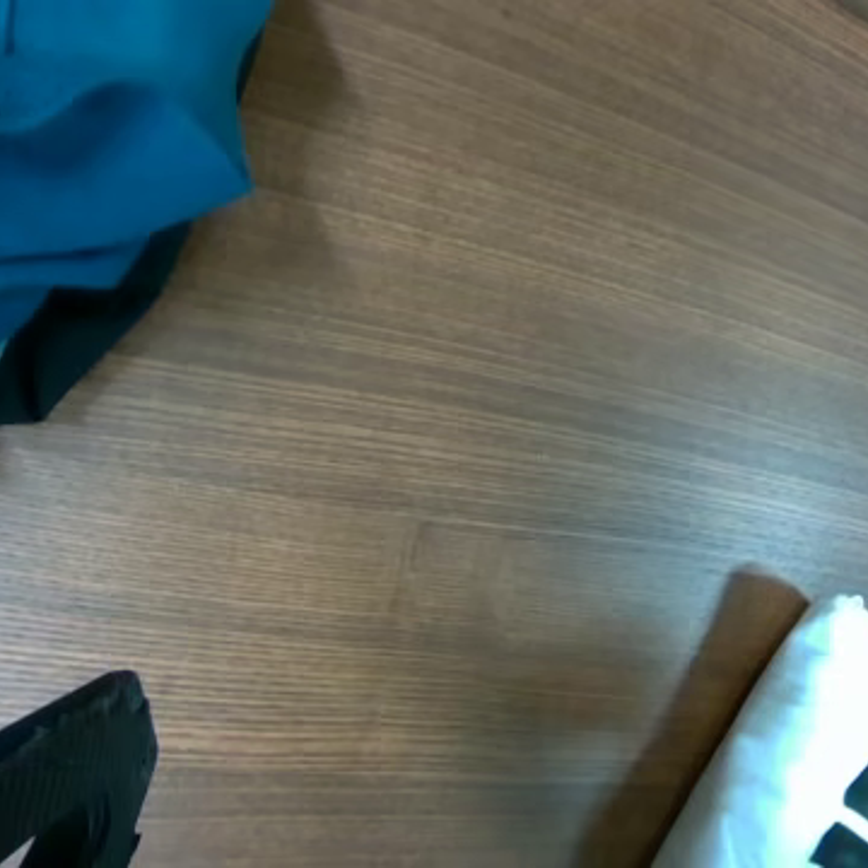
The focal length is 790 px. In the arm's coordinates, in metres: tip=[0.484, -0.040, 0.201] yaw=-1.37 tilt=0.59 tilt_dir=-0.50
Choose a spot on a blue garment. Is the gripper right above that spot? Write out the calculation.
Blue garment: at (1, 133)
Where the gripper would land: (307, 515)
Gap right in the image ≈ -0.075 m
Gap up in the image ≈ 0.094 m
Image right, in the arm's axes = (cos(yaw), sin(yaw)) = (cos(-1.37), sin(-1.37)) = (0.199, -0.980)
Image up, in the arm's axes = (-sin(yaw), cos(yaw)) = (0.980, 0.199)
Move = gap right * image right + gap up * image up = -0.075 * (0.199, -0.980) + 0.094 * (0.980, 0.199) = (0.077, 0.092) m
Goal = tip + move = (0.484, -0.040) + (0.077, 0.092) = (0.561, 0.052) m
Distance to move = sqrt(0.077^2 + 0.092^2) = 0.120 m
Lined up (within 0.02 m)? 0.120 >= 0.02, so no
